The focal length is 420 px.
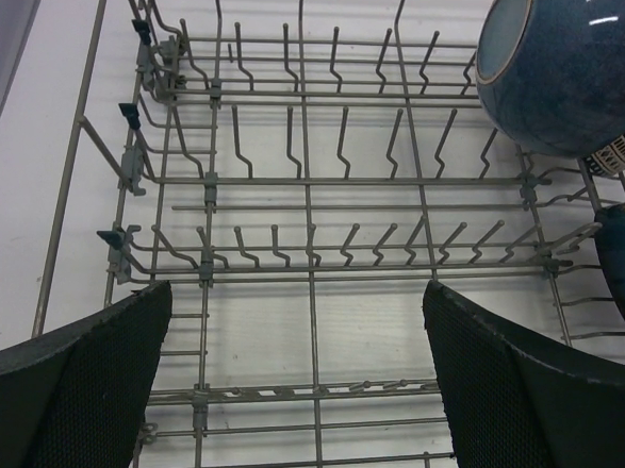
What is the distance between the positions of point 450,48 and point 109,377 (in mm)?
508

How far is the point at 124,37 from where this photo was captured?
18.59 inches

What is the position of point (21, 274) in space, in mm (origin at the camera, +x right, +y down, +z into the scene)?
(-261, 37, 370)

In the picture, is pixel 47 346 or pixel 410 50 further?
pixel 410 50

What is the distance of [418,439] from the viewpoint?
13.22 inches

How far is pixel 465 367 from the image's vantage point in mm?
108

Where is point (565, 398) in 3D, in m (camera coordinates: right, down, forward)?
(0.043, 0.028, 0.068)

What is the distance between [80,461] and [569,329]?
1.339ft

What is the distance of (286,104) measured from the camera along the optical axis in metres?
0.44

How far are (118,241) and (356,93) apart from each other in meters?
0.29

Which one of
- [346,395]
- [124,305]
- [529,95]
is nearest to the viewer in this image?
[124,305]

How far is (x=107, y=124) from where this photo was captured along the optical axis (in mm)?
431

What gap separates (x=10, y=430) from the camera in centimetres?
6.8

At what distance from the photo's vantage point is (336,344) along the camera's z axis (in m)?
0.36

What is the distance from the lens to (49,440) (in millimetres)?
77

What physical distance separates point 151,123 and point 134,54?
10.3 centimetres

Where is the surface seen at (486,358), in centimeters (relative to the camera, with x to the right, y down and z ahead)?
(4.1, 3.0, 9.7)

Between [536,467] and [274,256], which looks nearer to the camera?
[536,467]

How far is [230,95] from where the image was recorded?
437mm

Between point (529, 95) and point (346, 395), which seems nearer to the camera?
point (529, 95)

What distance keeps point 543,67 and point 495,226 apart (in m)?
0.19

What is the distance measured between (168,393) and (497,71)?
0.33 meters

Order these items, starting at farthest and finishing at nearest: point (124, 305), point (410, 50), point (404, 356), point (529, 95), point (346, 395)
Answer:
point (410, 50) > point (404, 356) > point (346, 395) > point (529, 95) > point (124, 305)
